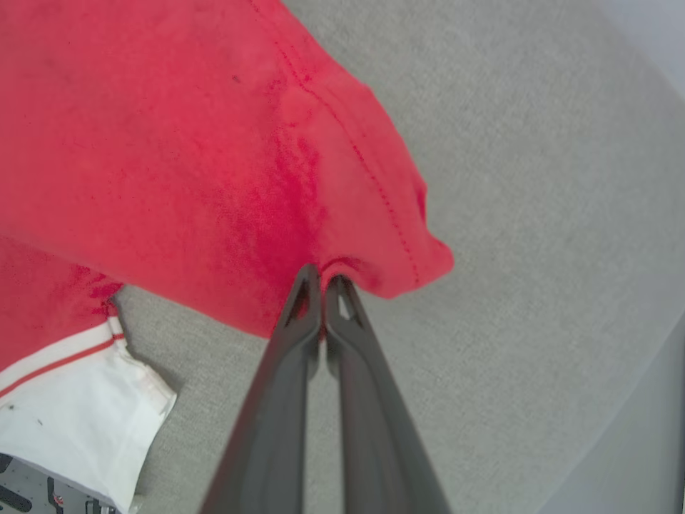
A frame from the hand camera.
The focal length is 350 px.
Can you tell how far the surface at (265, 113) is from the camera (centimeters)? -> 18.5 cm
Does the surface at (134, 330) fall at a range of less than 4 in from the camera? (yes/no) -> No
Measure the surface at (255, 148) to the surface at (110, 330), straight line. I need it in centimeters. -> 13.6 cm
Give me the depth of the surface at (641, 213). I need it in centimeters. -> 27.4 cm
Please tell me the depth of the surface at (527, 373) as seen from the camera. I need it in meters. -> 0.271 m
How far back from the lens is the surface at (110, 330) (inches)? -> 7.7 in
